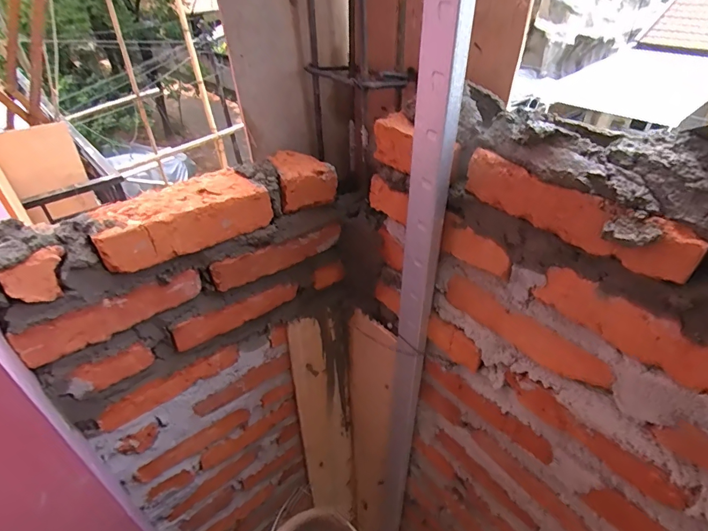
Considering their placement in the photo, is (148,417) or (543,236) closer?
(543,236)

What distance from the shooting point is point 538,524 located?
1.787ft

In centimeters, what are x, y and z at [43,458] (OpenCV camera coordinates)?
(-31.4, 19.5, 41.5)

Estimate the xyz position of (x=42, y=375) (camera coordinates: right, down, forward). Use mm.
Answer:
(-341, 120, 449)

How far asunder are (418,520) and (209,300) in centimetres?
71.4

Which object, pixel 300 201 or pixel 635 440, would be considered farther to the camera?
pixel 300 201

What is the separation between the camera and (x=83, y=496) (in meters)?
0.48

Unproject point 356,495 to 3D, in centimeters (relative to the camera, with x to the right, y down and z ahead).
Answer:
(0.6, 63.6, 113.2)

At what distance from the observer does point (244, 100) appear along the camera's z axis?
557 mm

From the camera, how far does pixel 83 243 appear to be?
1.415ft

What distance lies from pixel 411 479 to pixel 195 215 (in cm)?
68.8

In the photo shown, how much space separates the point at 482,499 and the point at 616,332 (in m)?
0.41

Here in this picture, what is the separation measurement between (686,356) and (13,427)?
1.911 ft

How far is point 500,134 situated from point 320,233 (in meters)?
0.28

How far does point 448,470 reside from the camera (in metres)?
0.69

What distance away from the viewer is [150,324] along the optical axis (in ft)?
1.66

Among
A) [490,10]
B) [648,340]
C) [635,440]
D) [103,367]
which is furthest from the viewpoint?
[103,367]

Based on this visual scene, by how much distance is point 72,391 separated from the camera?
478 mm

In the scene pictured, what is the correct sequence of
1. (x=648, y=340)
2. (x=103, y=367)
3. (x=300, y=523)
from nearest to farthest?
(x=648, y=340) < (x=103, y=367) < (x=300, y=523)

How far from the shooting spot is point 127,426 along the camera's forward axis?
0.56 m

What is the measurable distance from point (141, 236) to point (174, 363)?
0.665ft

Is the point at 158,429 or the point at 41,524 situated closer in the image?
the point at 41,524

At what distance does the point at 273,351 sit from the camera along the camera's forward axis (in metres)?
0.66
